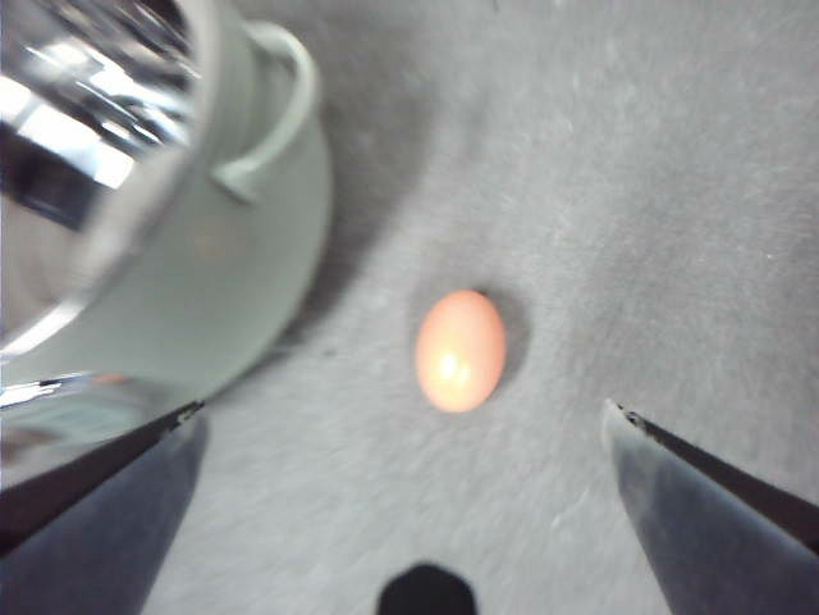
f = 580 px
(1) How far is the egg near (461, 350) in front of your fingers, counting only the gripper's forward direction?
a) 2 inches b) 5 inches c) 3 inches
Solution: b
(2) Side of the egg near (461, 350) with respect to the end effector: left or right?
a) left b) right
Solution: b
